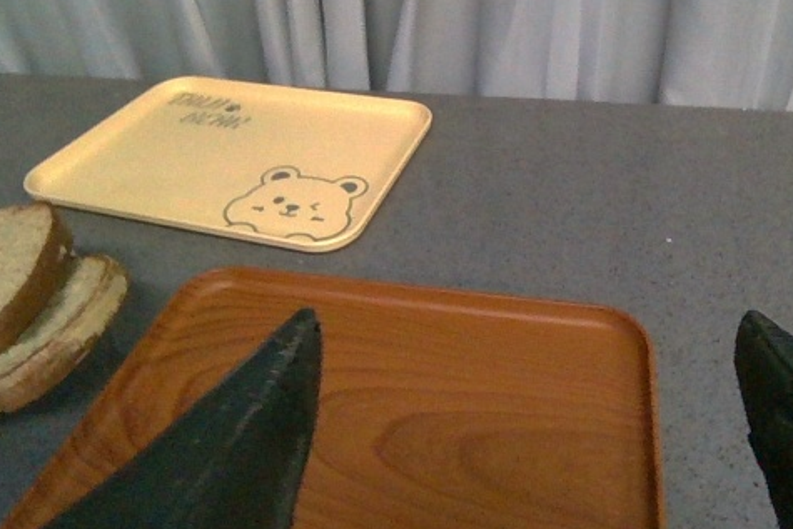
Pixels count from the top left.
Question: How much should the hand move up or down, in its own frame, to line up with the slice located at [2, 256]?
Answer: down 148 millimeters

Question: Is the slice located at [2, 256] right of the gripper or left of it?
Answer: left

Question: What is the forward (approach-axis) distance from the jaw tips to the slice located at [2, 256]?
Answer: 215 millimeters

